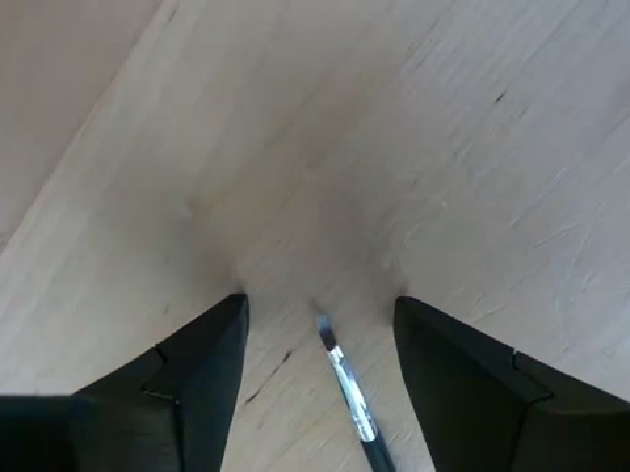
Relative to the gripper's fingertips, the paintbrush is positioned 1.4cm right, 3.1cm down and 1.2cm back.
